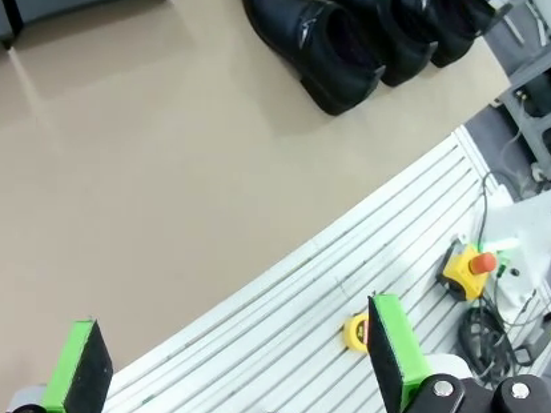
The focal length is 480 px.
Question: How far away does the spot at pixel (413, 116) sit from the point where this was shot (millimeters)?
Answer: About 764 millimeters.

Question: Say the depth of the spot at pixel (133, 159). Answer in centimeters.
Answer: About 51.1 centimeters.

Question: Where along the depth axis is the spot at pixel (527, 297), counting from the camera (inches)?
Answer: About 36.9 inches.

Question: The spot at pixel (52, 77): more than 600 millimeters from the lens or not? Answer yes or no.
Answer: No.

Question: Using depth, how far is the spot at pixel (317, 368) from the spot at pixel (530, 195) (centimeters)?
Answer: About 219.6 centimeters.

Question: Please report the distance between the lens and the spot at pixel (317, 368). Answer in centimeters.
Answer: About 70.4 centimeters.

